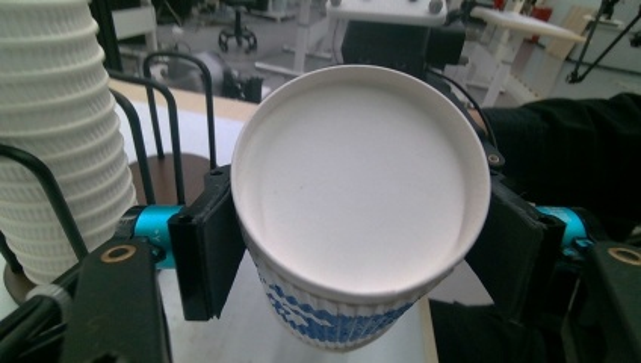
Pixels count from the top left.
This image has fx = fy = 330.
I'd like to know which is nearer the camera: the surface at (x=401, y=289) or the surface at (x=41, y=127). -> The surface at (x=401, y=289).
What's the z-distance of the surface at (x=186, y=162) from the camera in mm? -> Around 368 millimetres.
Let me know the depth of the surface at (x=99, y=262). Answer in mm. -> Around 62 millimetres.
depth of the surface at (x=537, y=277)
Answer in mm. -> Around 72 millimetres.
Estimate how far from the lens the surface at (x=567, y=171) is. Answer in mm. -> Around 314 millimetres.
Judging from the image, how far is the surface at (x=401, y=289) from the surface at (x=186, y=162) in mm? -> Around 343 millimetres.
Less than 5000 millimetres between the lens and the surface at (x=495, y=56)? (yes/no) -> Yes.
